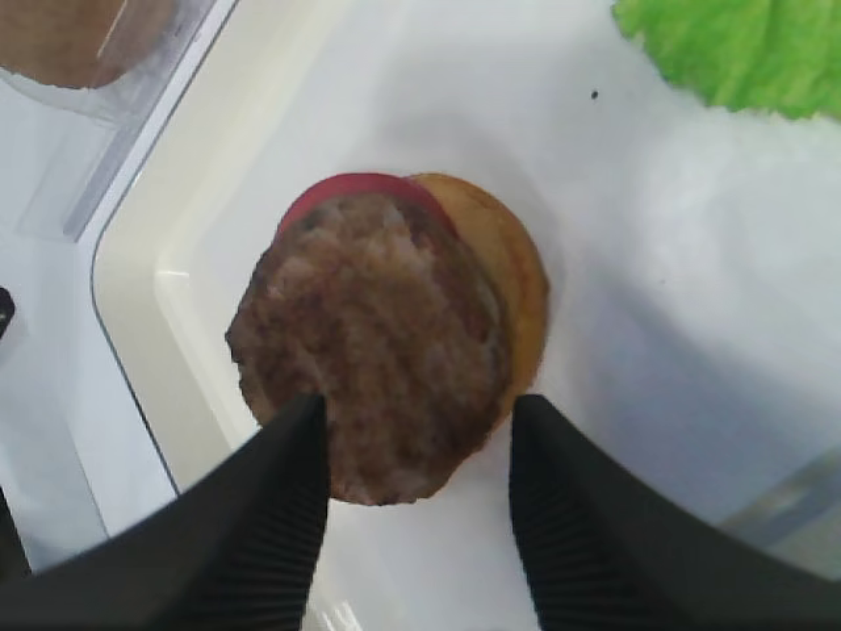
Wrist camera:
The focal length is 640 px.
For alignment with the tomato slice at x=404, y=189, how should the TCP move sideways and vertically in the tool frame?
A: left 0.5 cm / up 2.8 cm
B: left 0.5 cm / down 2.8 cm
A
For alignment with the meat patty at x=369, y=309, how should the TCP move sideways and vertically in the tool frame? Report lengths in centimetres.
left 1.4 cm / up 0.2 cm
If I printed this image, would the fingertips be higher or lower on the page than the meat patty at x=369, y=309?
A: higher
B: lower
B
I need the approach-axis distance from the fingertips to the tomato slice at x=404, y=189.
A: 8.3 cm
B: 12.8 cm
A
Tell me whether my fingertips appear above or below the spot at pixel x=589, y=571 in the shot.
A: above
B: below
A
